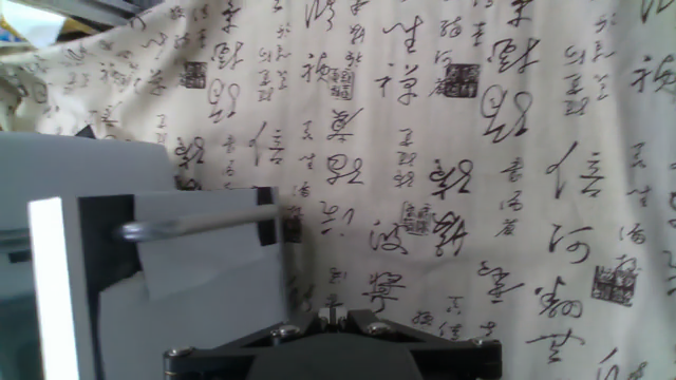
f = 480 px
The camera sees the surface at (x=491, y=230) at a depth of 0.44 metres.
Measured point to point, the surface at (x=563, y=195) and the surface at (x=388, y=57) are 0.21 metres apart.
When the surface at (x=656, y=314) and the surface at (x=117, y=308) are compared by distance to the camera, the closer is the surface at (x=117, y=308).
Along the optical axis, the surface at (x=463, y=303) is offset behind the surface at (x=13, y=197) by 0.07 metres.
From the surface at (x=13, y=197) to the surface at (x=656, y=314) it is 0.52 metres.
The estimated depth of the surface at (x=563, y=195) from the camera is 0.41 metres.
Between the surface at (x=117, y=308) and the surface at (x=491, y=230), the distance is 0.31 metres.
